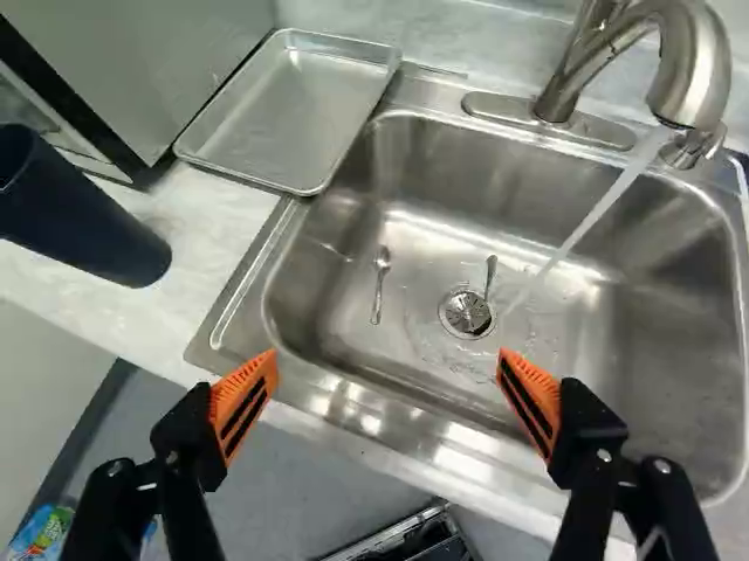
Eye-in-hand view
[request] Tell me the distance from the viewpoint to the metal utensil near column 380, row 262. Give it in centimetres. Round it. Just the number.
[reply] 56
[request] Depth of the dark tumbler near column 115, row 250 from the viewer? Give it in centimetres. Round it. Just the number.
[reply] 28
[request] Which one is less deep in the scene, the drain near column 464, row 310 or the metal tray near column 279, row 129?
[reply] metal tray
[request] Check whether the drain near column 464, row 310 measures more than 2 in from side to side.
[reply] Yep.
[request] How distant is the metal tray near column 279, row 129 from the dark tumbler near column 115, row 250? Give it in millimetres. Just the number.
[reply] 275
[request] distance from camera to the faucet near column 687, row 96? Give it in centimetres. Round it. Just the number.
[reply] 18
